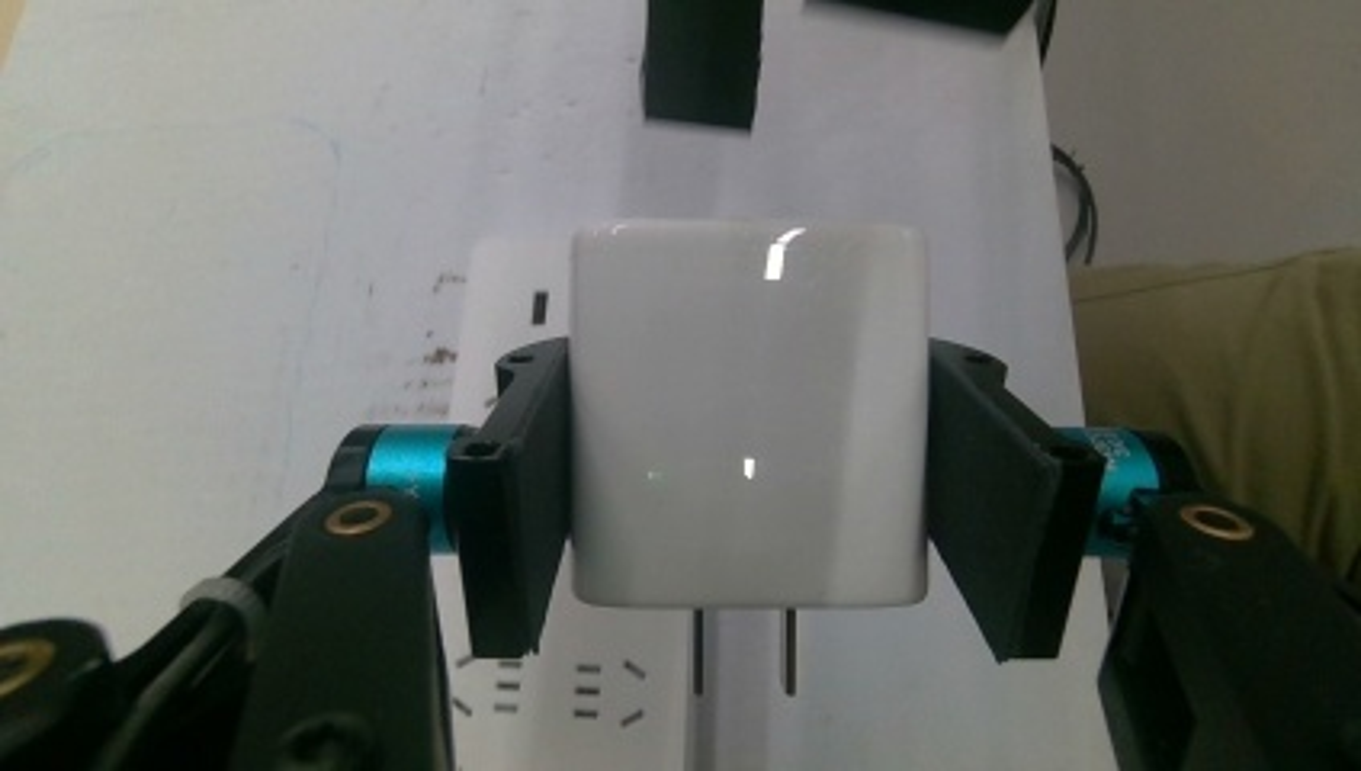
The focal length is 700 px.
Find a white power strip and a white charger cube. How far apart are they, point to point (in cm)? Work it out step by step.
White power strip: pixel (579, 708), depth: about 20.9 cm
White charger cube: pixel (749, 322), depth: about 9.0 cm
Difference across the image: about 11.2 cm
Depth difference = 20.9 - 9.0 = 11.9 cm
Total distance = sqrt(difference across the image^2 + depth difference^2) = sqrt(11.2^2 + 11.9^2) = 16.3 cm
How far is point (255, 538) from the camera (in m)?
0.27
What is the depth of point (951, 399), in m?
0.09
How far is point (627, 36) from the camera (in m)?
0.31
